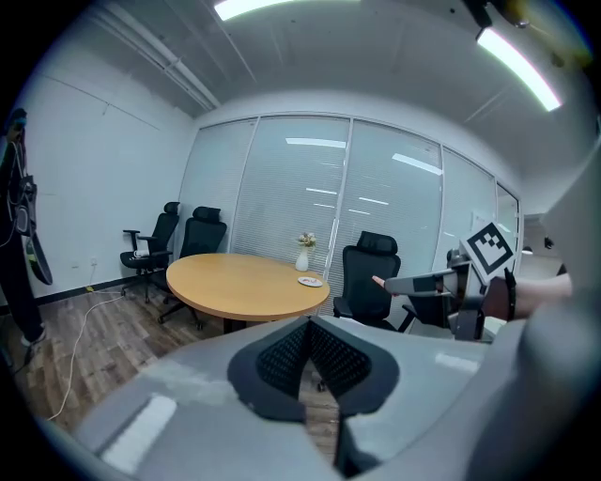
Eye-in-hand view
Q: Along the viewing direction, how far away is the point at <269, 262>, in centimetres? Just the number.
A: 119.0
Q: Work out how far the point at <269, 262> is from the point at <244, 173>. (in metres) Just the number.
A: 1.045
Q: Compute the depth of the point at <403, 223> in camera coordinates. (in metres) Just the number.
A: 1.175
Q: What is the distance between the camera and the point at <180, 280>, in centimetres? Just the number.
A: 50.4
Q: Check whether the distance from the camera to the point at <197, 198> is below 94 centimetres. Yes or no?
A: No.
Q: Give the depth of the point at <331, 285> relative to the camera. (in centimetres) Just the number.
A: 131.9
